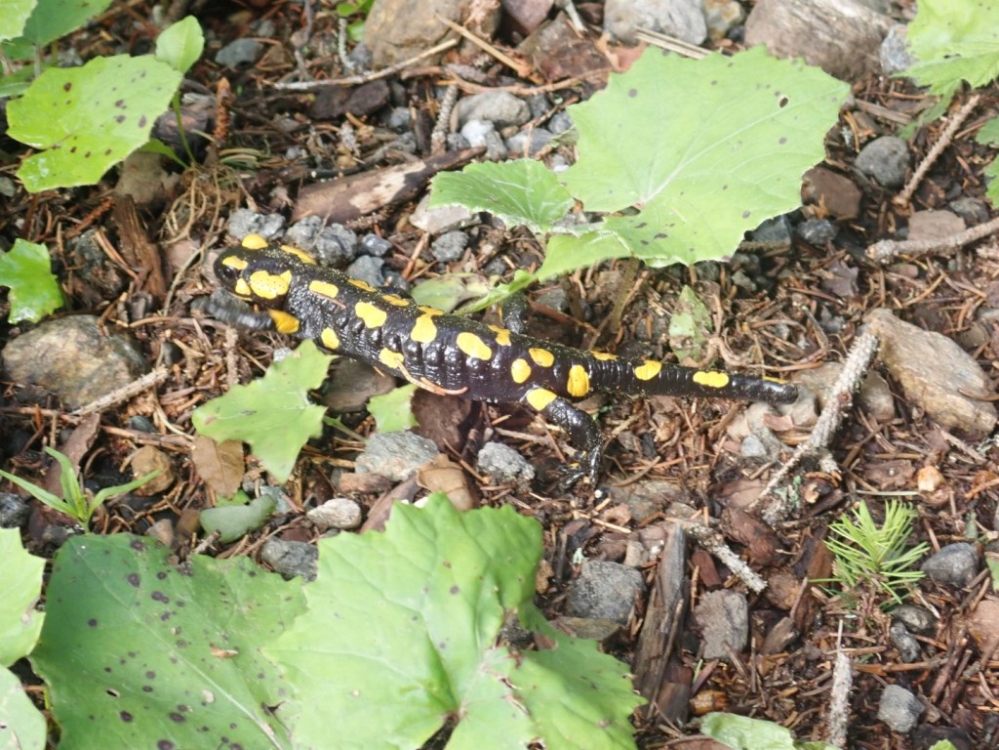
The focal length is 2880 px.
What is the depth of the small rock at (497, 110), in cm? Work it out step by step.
Edge pixels: (455, 110), (530, 110)
Actual size ~ 2.5 cm
Size in pixels = 530 - 455 = 75 px
Distance = focal length * actual size / size in pixels = 2880 * 2.5 / 75 = 96.0 cm
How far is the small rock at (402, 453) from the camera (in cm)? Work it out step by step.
Edge pixels: (365, 441), (435, 458)
Actual size ~ 2.1 cm
Size in pixels = sqrt((435 - 365)**2 + (458 - 441)**2) = 72 px
Distance = focal length * actual size / size in pixels = 2880 * 2.1 / 72 = 84.0 cm
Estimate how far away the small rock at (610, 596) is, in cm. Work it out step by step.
Edge pixels: (571, 583), (639, 599)
Actual size ~ 2.0 cm
Size in pixels = sqrt((639 - 571)**2 + (599 - 583)**2) = 70 px
Distance = focal length * actual size / size in pixels = 2880 * 2.0 / 70 = 82.3 cm
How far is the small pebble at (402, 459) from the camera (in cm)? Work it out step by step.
Edge pixels: (365, 441), (435, 458)
Actual size ~ 2.1 cm
Size in pixels = sqrt((435 - 365)**2 + (458 - 441)**2) = 72 px
Distance = focal length * actual size / size in pixels = 2880 * 2.1 / 72 = 84.0 cm
